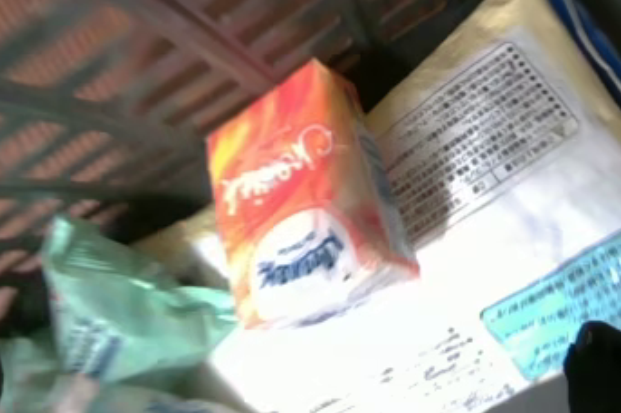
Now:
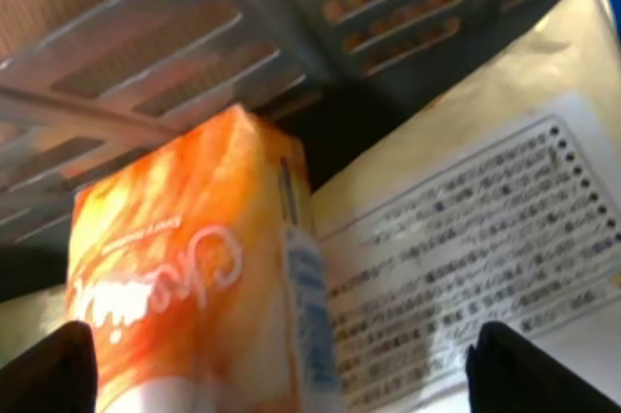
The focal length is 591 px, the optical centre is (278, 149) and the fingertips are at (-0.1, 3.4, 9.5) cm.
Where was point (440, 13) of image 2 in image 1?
out of view
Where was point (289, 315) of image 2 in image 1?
[364, 167]
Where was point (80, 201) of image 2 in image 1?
[213, 140]
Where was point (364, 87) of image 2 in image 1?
[387, 51]
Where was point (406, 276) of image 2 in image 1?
[431, 149]
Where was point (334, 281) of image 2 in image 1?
[386, 163]
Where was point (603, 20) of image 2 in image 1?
out of view
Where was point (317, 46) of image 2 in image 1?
[361, 17]
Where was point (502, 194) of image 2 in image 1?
[483, 91]
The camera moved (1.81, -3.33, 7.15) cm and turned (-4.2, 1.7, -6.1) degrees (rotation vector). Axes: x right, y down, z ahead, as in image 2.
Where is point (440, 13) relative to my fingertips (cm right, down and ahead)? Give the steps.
Match in image 1: out of view, so can't triangulate
Estimated depth: about 11.9 cm
Right of the camera = (x - centre x) * depth / focal length = (440 - 278) * 11.9 / 591 = 3.3 cm
Down from the camera = (y - centre y) * depth / focal length = (13 - 149) * 11.9 / 591 = -2.7 cm
From the fingertips = (right, down, depth) - fingertips = (3.3, -2.7, 11.9) - (-0.1, 3.4, 9.5) = (3.4, -6.1, 2.4) cm
Is that point where the fingertips would close? no
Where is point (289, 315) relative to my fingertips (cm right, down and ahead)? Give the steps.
Match in image 1: (364, 167)
Lens distortion: small
Corrected for the turn = (364, 167) rotated by (4.2, -1.7, 6.1) degrees = (346, 132)
Disparity in y = 132 - 315 = -183 px
Pixels from centre = 132 - 149 = -17 px
Depth = (focal length * move down - pixels from centre * move ahead) / disparity = (591 * (-3.33) - (-17) * 7.15) / (-183) = (-1968.03 - (-121.55)) / (-183) = -1846.48 / (-183) = 10.1 cm
Right of the camera = (x - centre x) * depth / focal length = (289 - 278) * 10.1 / 591 = 0.2 cm
Down from the camera = (y - centre y) * depth / focal length = (315 - 149) * 10.1 / 591 = 2.8 cm
From the fingertips = (right, down, depth) - fingertips = (0.2, 2.8, 10.1) - (-0.1, 3.4, 9.5) = (0.3, -0.6, 0.6) cm
Is that point where the fingertips would close? maybe
